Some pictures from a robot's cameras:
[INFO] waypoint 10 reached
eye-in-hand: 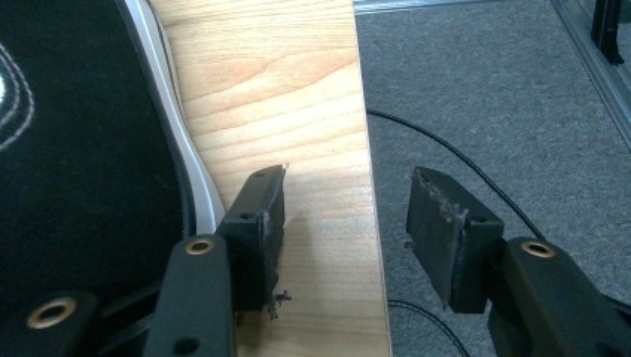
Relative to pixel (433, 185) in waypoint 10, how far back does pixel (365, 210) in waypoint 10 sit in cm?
2.4 cm

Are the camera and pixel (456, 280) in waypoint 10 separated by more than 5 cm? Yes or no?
Yes

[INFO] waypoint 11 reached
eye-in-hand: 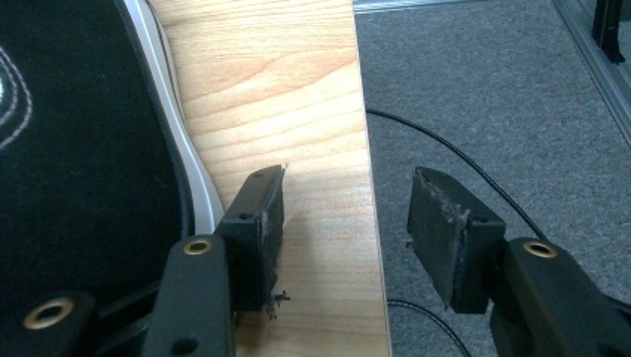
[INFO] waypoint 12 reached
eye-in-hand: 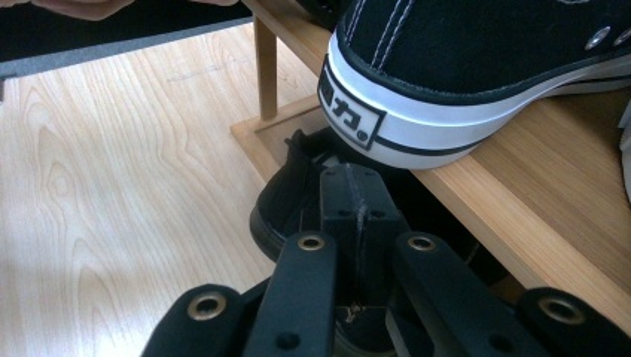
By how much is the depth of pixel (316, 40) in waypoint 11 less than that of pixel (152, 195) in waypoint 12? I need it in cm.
15.9 cm

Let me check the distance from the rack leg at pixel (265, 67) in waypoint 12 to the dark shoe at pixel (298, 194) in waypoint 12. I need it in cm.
15.9 cm

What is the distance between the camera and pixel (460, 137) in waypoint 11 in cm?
85.1 cm

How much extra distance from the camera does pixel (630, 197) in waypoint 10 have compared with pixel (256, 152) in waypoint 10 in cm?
59.4 cm

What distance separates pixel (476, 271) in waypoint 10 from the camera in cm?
7.2 cm

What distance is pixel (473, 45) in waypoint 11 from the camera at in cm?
101.4 cm

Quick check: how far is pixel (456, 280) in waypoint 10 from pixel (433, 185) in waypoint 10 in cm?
2.5 cm

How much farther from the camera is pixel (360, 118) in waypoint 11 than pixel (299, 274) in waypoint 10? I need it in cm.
2.8 cm

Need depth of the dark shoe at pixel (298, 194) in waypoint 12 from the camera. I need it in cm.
21.8 cm

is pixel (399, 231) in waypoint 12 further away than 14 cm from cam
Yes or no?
No

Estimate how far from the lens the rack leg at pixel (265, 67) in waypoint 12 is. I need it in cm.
31.6 cm

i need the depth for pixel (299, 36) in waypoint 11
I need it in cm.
16.1 cm

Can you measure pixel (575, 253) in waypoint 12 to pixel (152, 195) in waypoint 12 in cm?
32.3 cm

